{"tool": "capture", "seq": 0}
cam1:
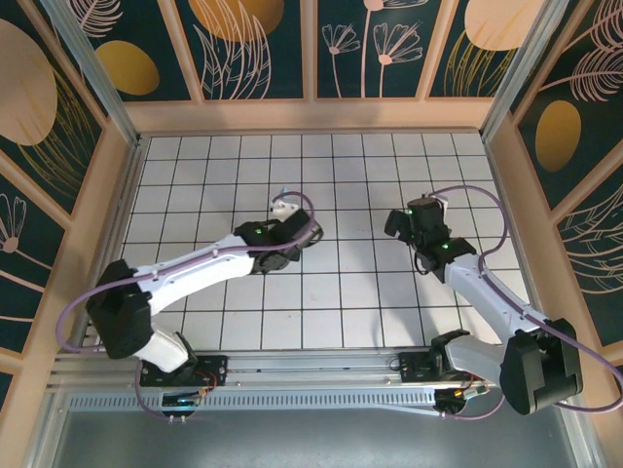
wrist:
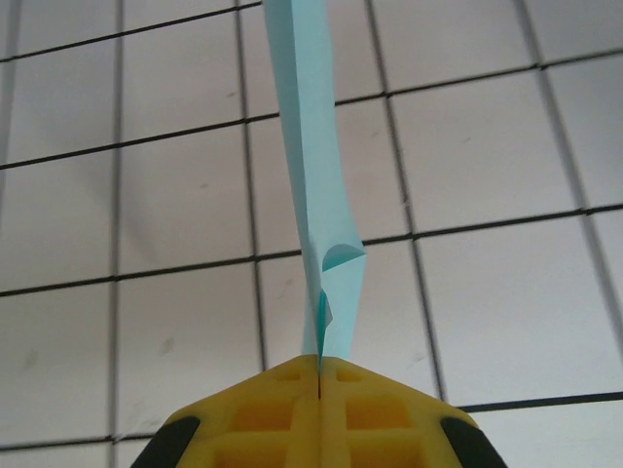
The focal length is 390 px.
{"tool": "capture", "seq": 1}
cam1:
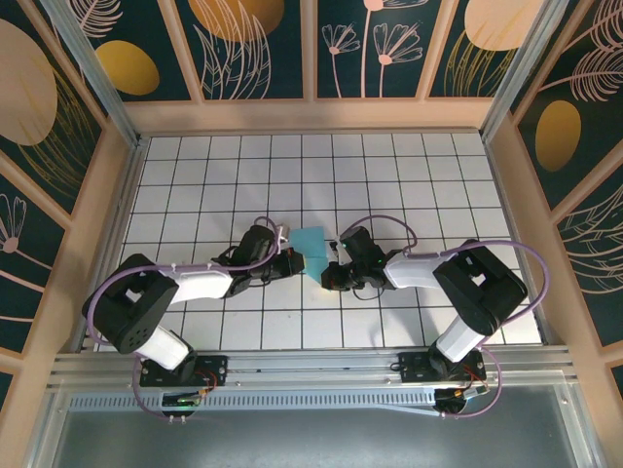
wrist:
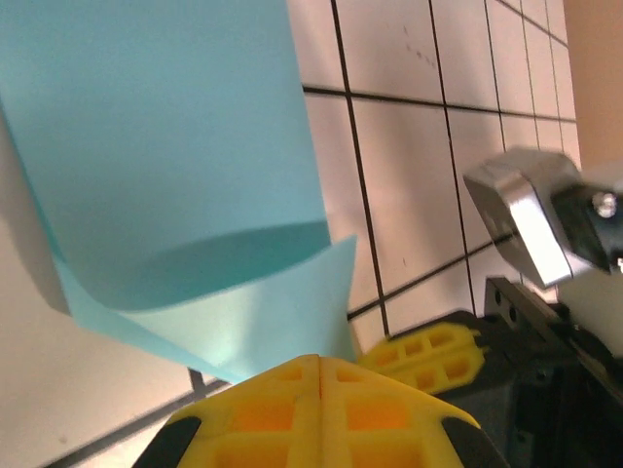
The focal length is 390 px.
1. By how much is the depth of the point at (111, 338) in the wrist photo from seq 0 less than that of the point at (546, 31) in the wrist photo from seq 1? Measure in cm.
18.8 cm.
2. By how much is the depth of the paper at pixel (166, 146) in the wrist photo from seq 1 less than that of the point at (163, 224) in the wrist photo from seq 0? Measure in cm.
14.6 cm.
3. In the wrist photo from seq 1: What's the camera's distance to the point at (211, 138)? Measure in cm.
About 12.9 cm.
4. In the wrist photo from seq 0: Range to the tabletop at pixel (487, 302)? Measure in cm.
About 22.0 cm.
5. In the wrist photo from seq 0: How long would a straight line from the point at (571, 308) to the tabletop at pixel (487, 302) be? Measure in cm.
About 4.5 cm.
